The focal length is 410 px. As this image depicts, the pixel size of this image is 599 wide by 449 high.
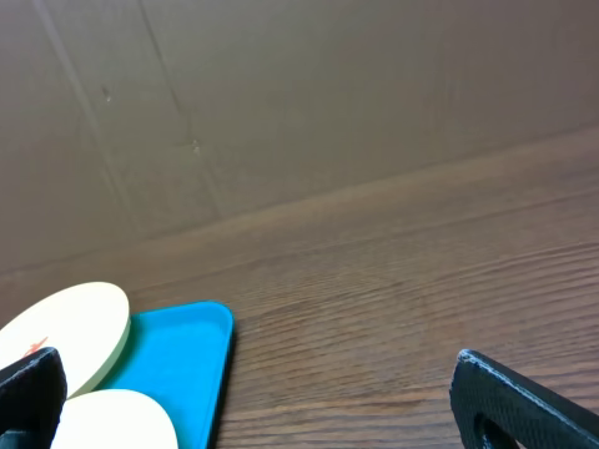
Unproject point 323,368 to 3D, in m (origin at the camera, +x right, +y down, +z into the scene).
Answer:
(0.019, 0.116, 0.328)

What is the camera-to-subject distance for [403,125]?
1.895 feet

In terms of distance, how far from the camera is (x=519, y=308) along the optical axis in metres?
0.34

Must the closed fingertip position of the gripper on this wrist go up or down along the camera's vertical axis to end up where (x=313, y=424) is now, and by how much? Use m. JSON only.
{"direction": "down", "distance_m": 0.105}

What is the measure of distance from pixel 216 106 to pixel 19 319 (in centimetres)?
37.2

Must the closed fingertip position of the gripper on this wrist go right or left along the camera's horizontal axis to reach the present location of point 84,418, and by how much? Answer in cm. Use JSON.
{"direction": "left", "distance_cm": 16.8}

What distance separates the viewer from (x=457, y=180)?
0.55m

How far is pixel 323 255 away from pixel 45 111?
18.36 inches

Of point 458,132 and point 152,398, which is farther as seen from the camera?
point 458,132

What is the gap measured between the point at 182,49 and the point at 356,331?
427 millimetres

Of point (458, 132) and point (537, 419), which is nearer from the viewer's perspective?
point (537, 419)

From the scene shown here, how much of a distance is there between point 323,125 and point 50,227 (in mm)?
489

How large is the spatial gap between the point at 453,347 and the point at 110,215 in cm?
54.7

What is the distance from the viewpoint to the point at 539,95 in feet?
1.84

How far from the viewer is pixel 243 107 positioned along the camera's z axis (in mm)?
567

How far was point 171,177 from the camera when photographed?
2.008ft

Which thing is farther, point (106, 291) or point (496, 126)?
point (496, 126)

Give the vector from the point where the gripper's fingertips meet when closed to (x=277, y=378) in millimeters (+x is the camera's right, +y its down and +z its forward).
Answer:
(-8, 91, 235)

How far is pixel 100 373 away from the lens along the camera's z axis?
0.35 m

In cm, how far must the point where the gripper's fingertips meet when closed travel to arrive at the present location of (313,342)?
27.1

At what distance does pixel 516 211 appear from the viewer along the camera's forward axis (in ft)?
1.49

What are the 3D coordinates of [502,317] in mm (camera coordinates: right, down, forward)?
(156, 72, 332)

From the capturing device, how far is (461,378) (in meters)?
0.10

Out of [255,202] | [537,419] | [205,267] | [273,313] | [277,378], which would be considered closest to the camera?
[537,419]

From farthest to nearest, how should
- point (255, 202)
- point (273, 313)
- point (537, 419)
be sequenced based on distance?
point (255, 202) → point (273, 313) → point (537, 419)

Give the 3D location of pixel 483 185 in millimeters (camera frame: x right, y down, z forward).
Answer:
(224, -48, 522)
